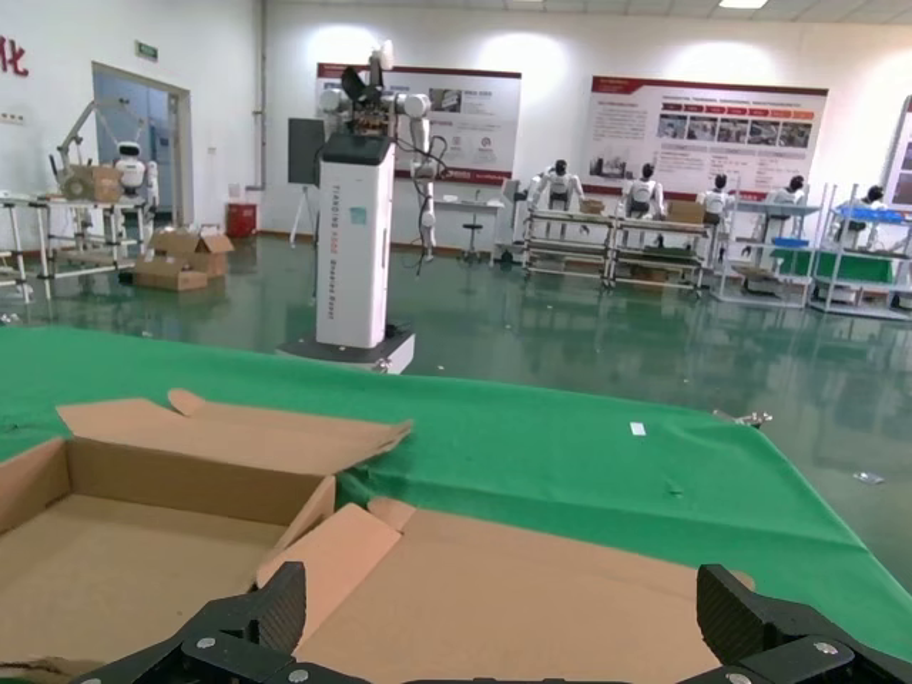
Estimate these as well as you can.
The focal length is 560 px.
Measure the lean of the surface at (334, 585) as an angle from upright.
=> 48 deg.
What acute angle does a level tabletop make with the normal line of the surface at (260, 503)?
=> 7 deg.
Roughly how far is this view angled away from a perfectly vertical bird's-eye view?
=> 74 deg.
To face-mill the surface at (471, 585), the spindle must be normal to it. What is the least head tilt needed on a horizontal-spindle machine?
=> 86 deg.
